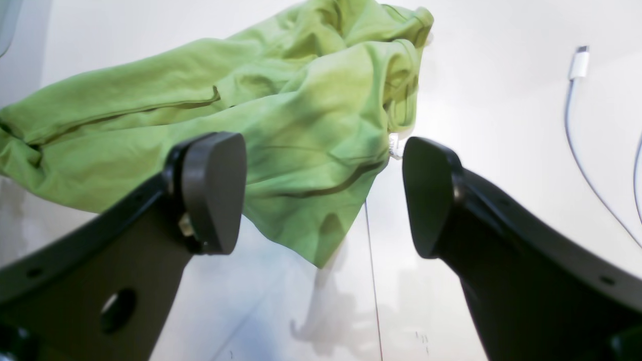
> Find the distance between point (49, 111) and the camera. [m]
0.357 metres.
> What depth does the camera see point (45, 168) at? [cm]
35.6 centimetres.
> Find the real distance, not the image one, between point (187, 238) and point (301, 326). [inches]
7.8 inches.
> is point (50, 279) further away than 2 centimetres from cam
Yes.
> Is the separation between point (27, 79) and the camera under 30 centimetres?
No.
